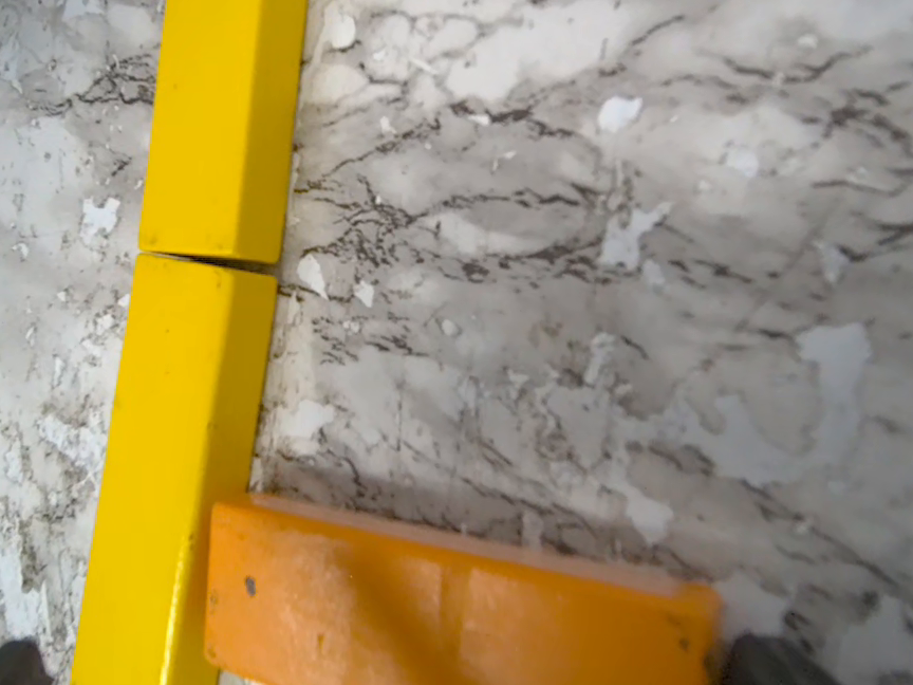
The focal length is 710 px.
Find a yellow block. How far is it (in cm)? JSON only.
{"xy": [216, 188], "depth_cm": 14.4}
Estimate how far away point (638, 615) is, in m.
0.095
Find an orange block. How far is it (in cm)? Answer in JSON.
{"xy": [526, 660], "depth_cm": 10.3}
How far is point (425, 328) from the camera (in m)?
0.133
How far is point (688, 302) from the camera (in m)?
0.109
